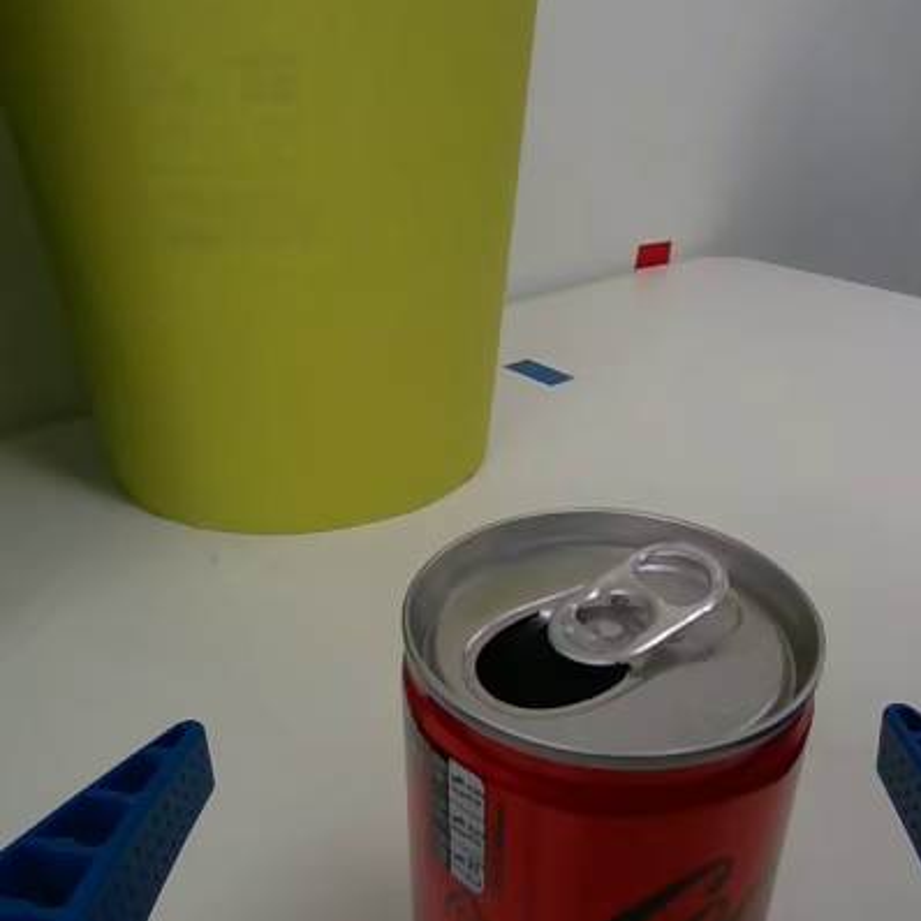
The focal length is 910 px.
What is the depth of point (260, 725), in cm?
24.0
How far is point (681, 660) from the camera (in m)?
0.108
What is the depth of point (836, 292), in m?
0.672
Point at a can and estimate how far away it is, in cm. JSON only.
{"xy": [609, 873], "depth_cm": 9.9}
